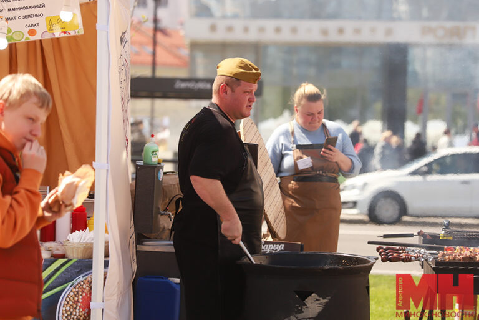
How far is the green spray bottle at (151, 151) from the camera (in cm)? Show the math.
Opposite edges: (152, 133), (150, 164)
Physical size ≈ 20.7 cm
Size in pixels = √((152 - 150)² + (164 - 133)²) = 31 px
Focal length ≈ 1240 px
Distance from the camera = focal length × physical size / size in pixels = 1240 × 20.7 / 31 = 828.0 cm
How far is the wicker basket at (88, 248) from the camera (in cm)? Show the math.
Opposite edges: (64, 249), (109, 249)
Physical size ≈ 26.8 cm
Size in pixels = 109 - 64 = 45 px
Distance from the camera = focal length × physical size / size in pixels = 1240 × 26.8 / 45 = 738.5 cm
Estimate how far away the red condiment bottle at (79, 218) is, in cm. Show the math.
Opposite edges: (79, 206), (79, 230)
Physical size ≈ 15.6 cm
Size in pixels = 230 - 206 = 24 px
Distance from the camera = focal length × physical size / size in pixels = 1240 × 15.6 / 24 = 806.0 cm
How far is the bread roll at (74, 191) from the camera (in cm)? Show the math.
Opposite edges: (90, 165), (53, 211)
Physical size ≈ 20.9 cm
Size in pixels = √((90 - 53)² + (211 - 165)²) = 59 px
Distance from the camera = focal length × physical size / size in pixels = 1240 × 20.9 / 59 = 439.3 cm
